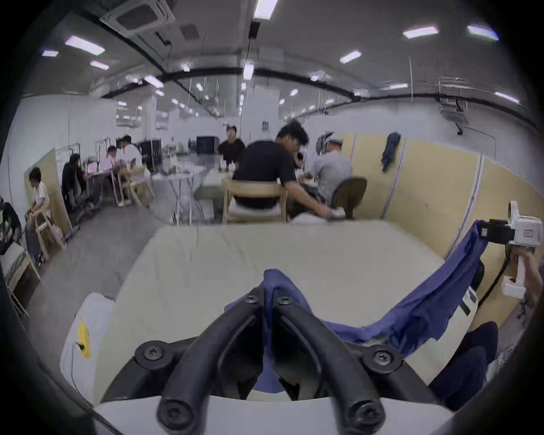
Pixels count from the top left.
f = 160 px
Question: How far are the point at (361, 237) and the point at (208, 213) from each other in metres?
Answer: ~1.77 m

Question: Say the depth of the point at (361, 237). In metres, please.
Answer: ~1.01 m

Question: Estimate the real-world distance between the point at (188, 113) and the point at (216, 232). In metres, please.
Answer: ~7.71 m

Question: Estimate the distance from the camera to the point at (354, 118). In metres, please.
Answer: ~6.81 m

